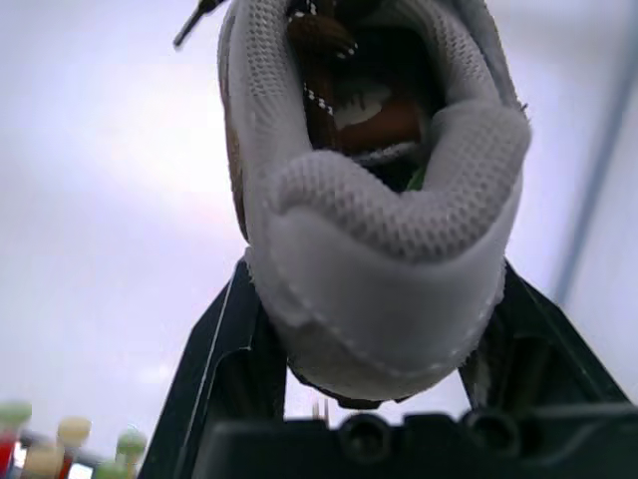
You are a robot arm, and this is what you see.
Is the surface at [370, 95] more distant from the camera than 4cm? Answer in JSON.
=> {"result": true}
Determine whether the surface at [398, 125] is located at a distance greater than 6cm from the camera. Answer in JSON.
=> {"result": true}
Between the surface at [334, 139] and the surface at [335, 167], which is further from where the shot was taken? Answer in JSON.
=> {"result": "surface at [334, 139]"}
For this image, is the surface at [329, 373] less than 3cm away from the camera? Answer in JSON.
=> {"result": false}
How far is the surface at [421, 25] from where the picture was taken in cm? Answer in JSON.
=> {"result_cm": 8}
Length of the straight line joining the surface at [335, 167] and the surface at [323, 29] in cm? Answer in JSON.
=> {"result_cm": 4}
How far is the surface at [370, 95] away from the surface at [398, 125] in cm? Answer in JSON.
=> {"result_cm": 1}
